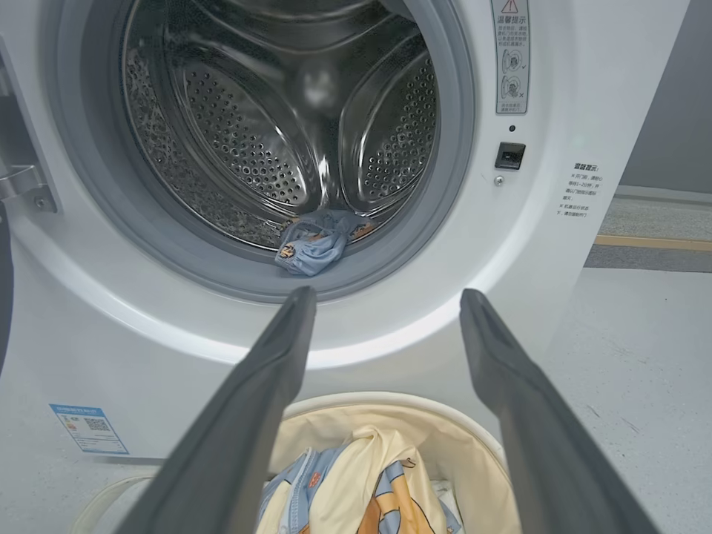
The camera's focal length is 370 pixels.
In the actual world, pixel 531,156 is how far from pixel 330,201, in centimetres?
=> approx. 46.8cm
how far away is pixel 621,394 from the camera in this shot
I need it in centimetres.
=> approx. 68.9cm
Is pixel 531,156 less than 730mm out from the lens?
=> yes
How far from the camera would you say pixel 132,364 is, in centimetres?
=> approx. 43.1cm
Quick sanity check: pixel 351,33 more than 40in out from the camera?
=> no
